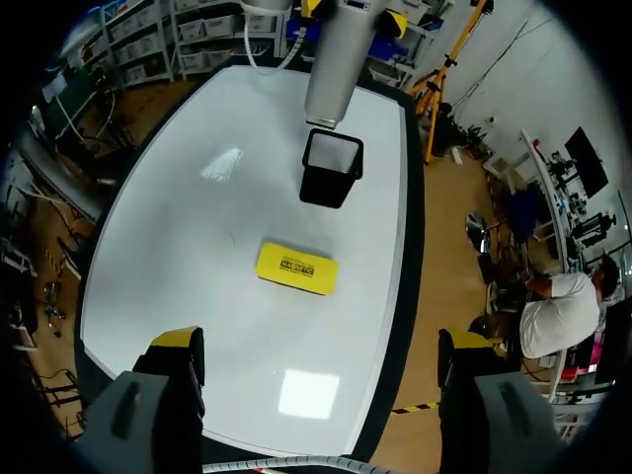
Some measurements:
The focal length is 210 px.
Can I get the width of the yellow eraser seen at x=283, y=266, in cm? 5 centimetres
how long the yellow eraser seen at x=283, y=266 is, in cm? 11 centimetres
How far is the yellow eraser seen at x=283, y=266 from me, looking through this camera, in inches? 11 inches
